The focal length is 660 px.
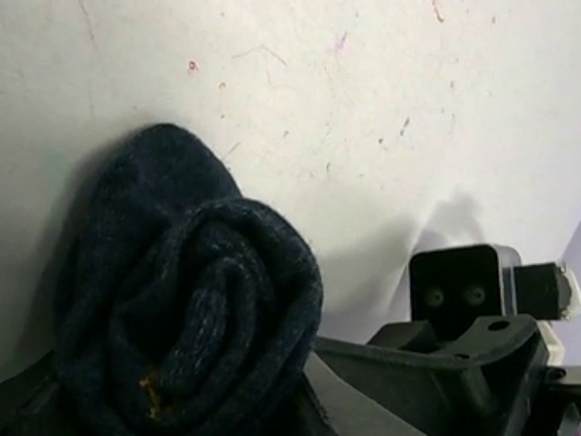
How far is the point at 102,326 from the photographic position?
0.378 feet

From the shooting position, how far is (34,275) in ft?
0.405

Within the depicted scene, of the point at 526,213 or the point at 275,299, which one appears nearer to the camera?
the point at 275,299

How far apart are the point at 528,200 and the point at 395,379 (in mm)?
283

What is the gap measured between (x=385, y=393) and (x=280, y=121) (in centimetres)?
8.0

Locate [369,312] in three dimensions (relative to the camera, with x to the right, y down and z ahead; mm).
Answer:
(33, 41, 286)

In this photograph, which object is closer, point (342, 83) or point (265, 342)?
point (265, 342)

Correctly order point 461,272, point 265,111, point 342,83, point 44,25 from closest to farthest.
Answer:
1. point 44,25
2. point 265,111
3. point 342,83
4. point 461,272

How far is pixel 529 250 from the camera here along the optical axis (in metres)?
0.513

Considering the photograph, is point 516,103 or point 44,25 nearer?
point 44,25

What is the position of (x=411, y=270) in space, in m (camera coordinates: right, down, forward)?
(0.051, 0.023, 0.291)

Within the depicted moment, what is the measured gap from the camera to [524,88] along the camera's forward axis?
1.095 ft

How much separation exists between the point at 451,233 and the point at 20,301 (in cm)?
24.9

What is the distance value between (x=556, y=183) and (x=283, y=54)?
37.0 centimetres

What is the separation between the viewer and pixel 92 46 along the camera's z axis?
11.5 cm

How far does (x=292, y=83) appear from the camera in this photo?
0.563ft

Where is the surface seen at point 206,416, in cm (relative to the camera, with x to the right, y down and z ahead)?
(-1.4, 3.3, 10.5)

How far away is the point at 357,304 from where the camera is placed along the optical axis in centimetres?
27.2

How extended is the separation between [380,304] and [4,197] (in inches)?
8.21

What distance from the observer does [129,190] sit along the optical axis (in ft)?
0.408

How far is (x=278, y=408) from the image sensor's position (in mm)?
110

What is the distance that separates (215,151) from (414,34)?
92 mm

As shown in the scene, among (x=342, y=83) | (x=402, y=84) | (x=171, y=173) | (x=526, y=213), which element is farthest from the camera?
(x=526, y=213)
